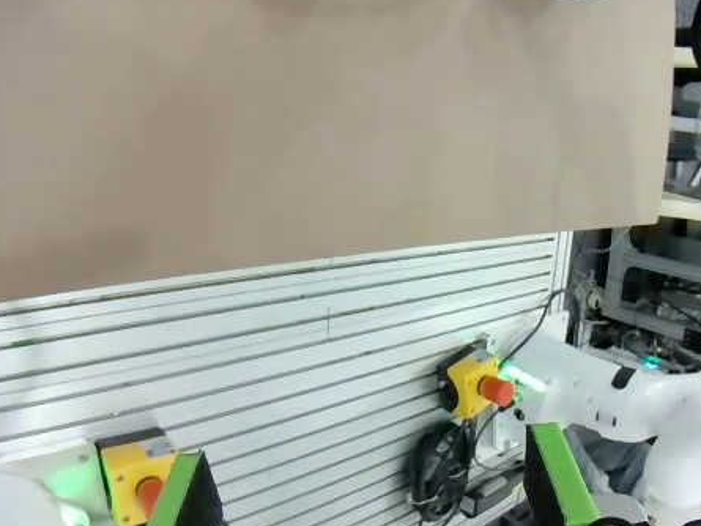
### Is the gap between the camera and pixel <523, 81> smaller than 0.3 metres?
no

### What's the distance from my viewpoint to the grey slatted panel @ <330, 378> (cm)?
69.9 centimetres

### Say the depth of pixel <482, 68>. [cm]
54.6 centimetres

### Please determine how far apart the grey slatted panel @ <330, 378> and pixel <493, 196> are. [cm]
29.8 centimetres

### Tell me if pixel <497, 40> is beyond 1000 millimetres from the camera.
no

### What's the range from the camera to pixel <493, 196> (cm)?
60.0 centimetres

